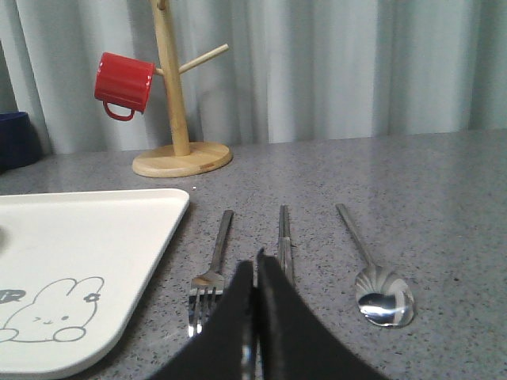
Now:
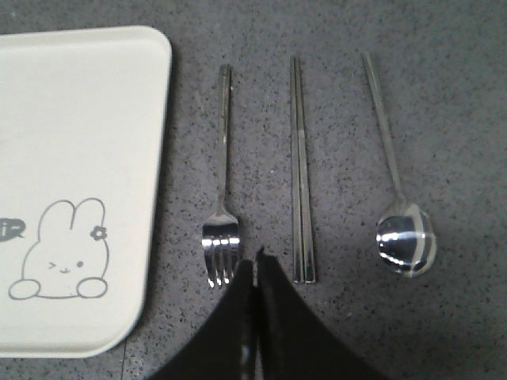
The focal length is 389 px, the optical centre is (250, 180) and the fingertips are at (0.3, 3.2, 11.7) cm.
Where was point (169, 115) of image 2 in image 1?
[177, 232]
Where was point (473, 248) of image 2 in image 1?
[451, 308]
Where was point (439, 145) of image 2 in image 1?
[405, 248]
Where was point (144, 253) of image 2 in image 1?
[129, 307]
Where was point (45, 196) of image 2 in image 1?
[53, 276]
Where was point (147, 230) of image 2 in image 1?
[137, 293]
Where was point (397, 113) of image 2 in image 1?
[367, 232]
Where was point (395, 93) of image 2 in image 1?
[364, 222]
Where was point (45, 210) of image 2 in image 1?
[49, 284]
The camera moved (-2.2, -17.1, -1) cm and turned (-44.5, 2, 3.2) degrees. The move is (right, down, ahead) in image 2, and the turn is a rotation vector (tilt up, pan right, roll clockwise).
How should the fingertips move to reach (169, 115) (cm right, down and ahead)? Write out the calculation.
Same point in image 1: (177, 232)
Lens distortion: small
Without the rotation = (177, 232) rotated by (44.5, -2, -3.2) degrees = (137, -106)
Parallax in y = -106 - 115 = -221 px
Pixels from centre = -106 - 180 = -286 px
Depth = (focal length × move down - pixels from centre × move ahead) / parallax = (389 × (-17.1) - (-286) × (-1)) / (-221) = (-6651.9 - 286) / (-221) = -6937.9 / (-221) = 31.4 cm
Right of the camera = (x - centre x) × depth / focal length = (169 - 250) × 31.4 / 389 = -6.5 cm
Down from the camera = (y - centre y) × depth / focal length = (115 - 180) × 31.4 / 389 = -5.2 cm
From the fingertips = (right, down, depth) - fingertips = (-6.5, -5.2, 31.4) - (0.3, 3.2, 11.7) = (-6.8, -8.4, 19.7) cm
Is that point where the fingertips would close? no
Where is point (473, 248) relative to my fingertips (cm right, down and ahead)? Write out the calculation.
Same point in image 1: (451, 308)
Lens distortion: small
Without the rotation = (451, 308) rotated by (44.5, -2, -3.2) degrees = (445, -24)
Parallax in y = -24 - 248 = -272 px
Pixels from centre = -24 - 180 = -204 px
Depth = (focal length × move down - pixels from centre × move ahead) / parallax = (389 × (-17.1) - (-204) × (-1)) / (-272) = (-6651.9 - 204) / (-272) = -6855.9 / (-272) = 25.2 cm
Right of the camera ≈ 14.2 cm
Down from the camera ≈ 4.4 cm
From the fingertips = (right, down, depth) - fingertips = (14.2, 4.4, 25.2) - (0.3, 3.2, 11.7) = (13.9, 1.2, 13.5) cm
Is that point where the fingertips would close? no
